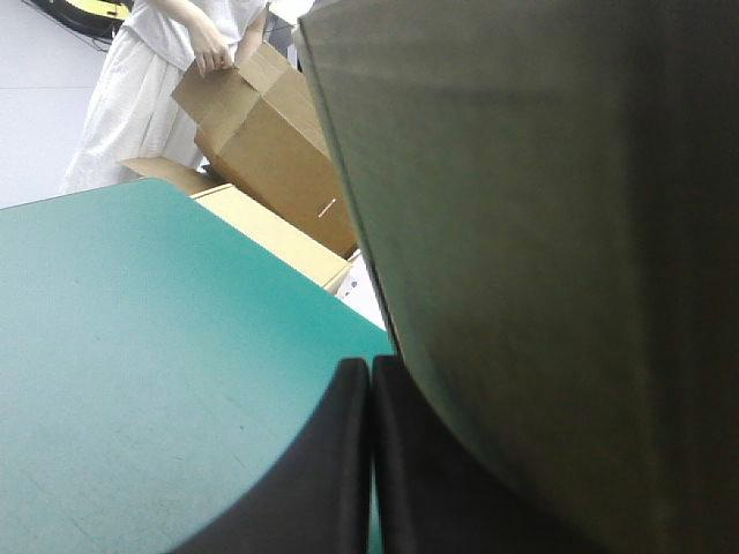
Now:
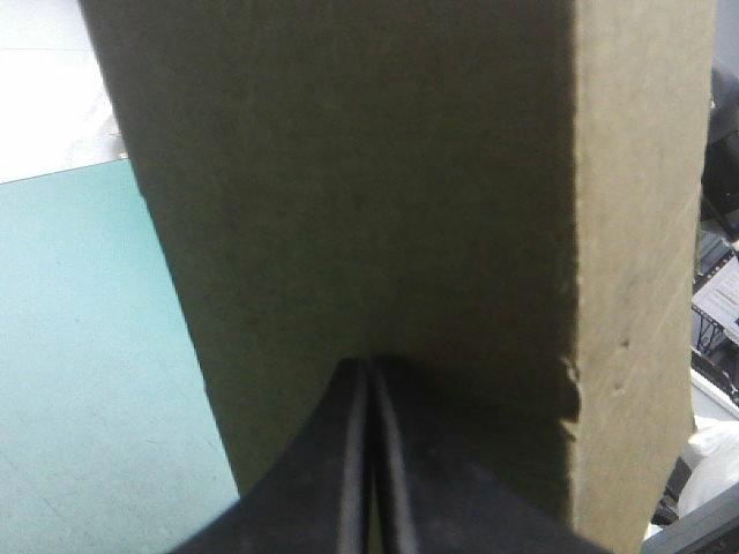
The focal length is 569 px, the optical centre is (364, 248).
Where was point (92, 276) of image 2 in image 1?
[108, 293]
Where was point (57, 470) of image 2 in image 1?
[82, 488]
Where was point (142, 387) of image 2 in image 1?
[165, 402]
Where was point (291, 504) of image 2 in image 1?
on the gripper
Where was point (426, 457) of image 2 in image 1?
on the gripper
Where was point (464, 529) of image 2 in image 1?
on the gripper
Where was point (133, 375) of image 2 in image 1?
[155, 390]
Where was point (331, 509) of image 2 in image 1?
on the gripper
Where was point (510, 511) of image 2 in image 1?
on the gripper
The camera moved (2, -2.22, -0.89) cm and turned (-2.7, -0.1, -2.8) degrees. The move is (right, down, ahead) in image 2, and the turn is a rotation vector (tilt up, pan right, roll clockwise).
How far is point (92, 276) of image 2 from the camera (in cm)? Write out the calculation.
In image 1: (108, 293)
Lens distortion: small
With the camera's turn undone = (108, 293) rotated by (2.7, 0.1, 2.8) degrees = (108, 254)
Parallax in y = 254 - 276 = -22 px
Pixels from centre = 254 - 248 = 6 px
Depth = (focal length * move down - pixels from centre * move ahead) / parallax = (569 * (-2.22) - 6 * (-0.89)) / (-22) = (-1263.18 - (-5.34)) / (-22) = -1257.84 / (-22) = 57.2 cm
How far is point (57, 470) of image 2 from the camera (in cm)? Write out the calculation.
In image 1: (82, 488)
Lens distortion: small
With the camera's turn undone = (82, 488) rotated by (2.7, 0.1, 2.8) degrees = (78, 443)
Parallax in y = 443 - 470 = -27 px
Pixels from centre = 443 - 248 = 195 px
Depth = (focal length * move down - pixels from centre * move ahead) / parallax = (569 * (-2.22) - 195 * (-0.89)) / (-27) = (-1263.18 - (-173.55)) / (-27) = -1089.63 / (-27) = 40.4 cm
